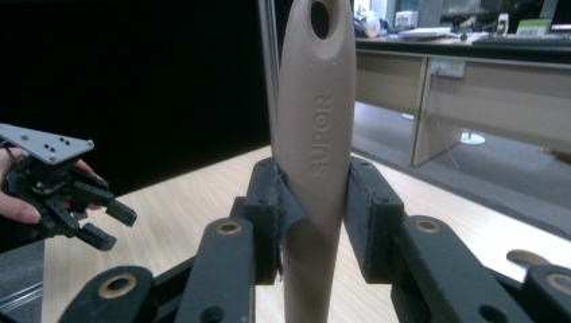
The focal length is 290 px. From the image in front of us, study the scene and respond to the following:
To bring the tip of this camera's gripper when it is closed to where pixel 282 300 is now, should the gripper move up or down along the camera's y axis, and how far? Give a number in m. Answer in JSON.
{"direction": "down", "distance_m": 0.158}

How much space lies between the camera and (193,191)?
0.564m

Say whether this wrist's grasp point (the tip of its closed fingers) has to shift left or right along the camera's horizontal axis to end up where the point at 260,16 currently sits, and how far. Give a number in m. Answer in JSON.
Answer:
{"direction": "left", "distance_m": 0.034}

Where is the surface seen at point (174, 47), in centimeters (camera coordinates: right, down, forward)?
(-30.9, -31.7, 81.4)

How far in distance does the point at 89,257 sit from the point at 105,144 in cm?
46.1

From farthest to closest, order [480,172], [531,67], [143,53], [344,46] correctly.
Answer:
[480,172], [531,67], [143,53], [344,46]

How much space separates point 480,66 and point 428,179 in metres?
0.663

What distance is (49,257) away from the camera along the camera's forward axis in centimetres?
42.5

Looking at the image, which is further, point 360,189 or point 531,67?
point 531,67

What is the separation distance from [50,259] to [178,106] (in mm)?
542

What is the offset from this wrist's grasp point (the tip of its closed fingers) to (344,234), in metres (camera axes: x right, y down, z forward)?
(0.079, 0.103, 0.321)

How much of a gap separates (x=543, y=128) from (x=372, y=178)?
1.623 metres

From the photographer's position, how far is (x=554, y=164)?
1784 millimetres

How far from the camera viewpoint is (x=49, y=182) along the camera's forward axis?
34.1 cm

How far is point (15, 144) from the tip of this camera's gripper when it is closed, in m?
0.347

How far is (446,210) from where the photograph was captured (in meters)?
0.470

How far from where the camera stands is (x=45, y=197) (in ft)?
1.085

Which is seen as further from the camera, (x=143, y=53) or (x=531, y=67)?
(x=531, y=67)

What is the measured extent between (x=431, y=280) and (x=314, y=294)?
0.191ft

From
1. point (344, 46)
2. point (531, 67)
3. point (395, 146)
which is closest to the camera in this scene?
point (344, 46)

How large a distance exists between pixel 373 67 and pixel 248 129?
111.0cm

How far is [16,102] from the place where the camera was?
65.7cm

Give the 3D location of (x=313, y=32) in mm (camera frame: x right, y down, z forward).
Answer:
(7, -34, 77)

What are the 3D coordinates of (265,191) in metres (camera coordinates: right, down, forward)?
(-0.005, 0.008, 0.081)

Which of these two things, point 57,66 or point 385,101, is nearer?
point 57,66

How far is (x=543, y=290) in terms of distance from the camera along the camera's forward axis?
2.17 inches

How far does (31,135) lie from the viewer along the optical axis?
0.318m
